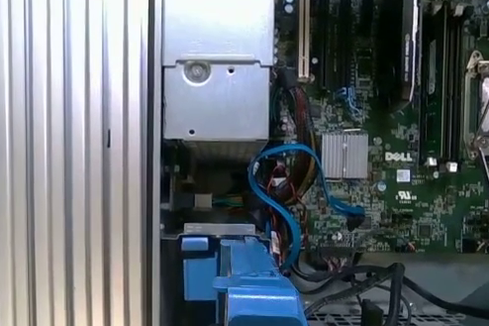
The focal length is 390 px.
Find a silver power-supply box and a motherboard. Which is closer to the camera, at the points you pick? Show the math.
Silver power-supply box: pixel (218, 19), depth ≈ 22.8 cm
Motherboard: pixel (416, 71), depth ≈ 30.4 cm
Compare the depths: 22.8 < 30.4
Answer: silver power-supply box
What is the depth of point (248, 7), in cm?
22.8
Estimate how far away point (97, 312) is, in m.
0.399
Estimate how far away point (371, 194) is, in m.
0.376
